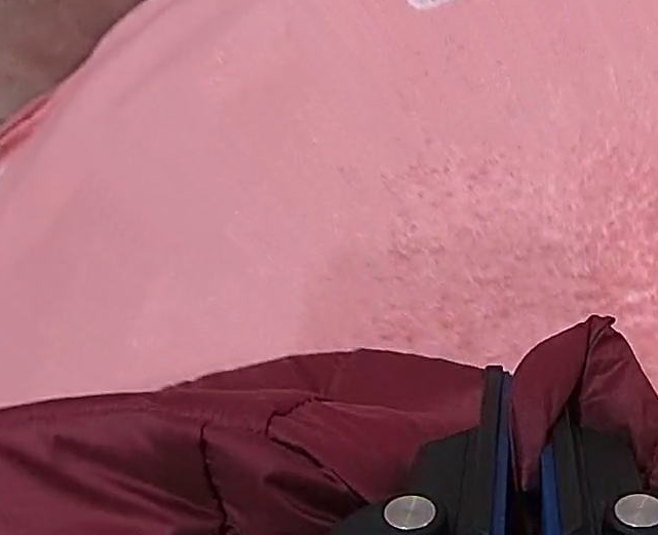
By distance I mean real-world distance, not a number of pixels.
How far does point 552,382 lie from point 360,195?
0.142m

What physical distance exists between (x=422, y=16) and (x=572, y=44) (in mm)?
102

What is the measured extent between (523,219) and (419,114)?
0.288ft

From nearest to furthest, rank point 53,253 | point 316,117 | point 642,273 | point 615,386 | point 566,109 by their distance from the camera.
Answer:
point 615,386 → point 642,273 → point 566,109 → point 316,117 → point 53,253

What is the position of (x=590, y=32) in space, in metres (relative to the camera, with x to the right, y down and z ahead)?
(0.098, -0.093, 0.221)

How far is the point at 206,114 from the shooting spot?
376mm

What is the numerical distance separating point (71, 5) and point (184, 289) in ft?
1.403

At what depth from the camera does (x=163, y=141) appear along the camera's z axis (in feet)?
1.296

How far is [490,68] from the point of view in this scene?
0.805ft

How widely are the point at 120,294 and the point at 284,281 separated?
12.7 cm

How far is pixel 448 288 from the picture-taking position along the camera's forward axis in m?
0.185

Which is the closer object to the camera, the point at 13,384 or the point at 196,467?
the point at 196,467

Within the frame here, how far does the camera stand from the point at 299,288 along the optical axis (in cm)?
23.0

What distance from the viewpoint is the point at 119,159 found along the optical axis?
428 millimetres

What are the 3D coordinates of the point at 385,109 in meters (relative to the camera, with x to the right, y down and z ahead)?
(0.023, -0.068, 0.271)

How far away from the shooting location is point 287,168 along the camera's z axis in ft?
0.950

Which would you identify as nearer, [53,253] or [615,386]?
[615,386]

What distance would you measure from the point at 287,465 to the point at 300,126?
0.199 meters

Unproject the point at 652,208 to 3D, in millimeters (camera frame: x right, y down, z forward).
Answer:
(86, -16, 155)

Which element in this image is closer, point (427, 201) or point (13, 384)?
point (427, 201)

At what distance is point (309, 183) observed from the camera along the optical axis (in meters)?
0.271

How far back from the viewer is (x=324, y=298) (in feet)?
0.710

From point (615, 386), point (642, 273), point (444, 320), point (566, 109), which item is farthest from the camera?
point (566, 109)
